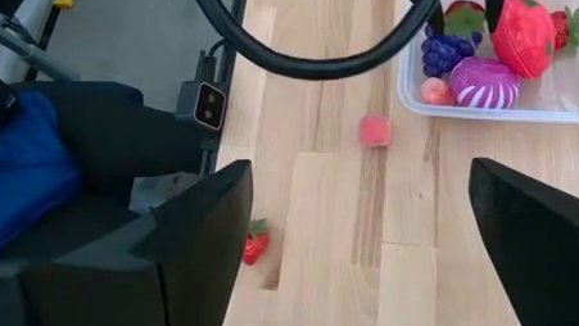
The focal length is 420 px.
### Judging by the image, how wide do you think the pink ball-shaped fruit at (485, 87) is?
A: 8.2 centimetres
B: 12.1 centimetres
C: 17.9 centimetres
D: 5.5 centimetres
D

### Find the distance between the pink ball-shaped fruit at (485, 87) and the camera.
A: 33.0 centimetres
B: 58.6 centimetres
A

